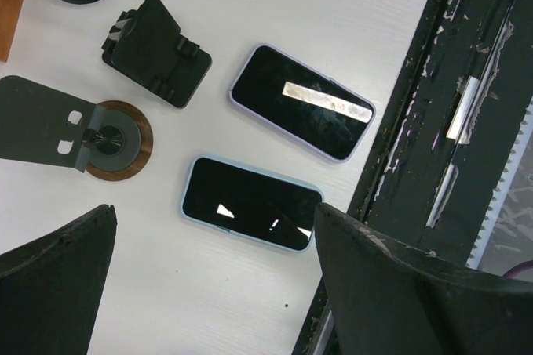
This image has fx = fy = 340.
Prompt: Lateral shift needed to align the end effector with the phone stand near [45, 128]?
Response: 0.15 m to the left

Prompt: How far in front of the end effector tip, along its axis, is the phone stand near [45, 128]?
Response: 0.13 m

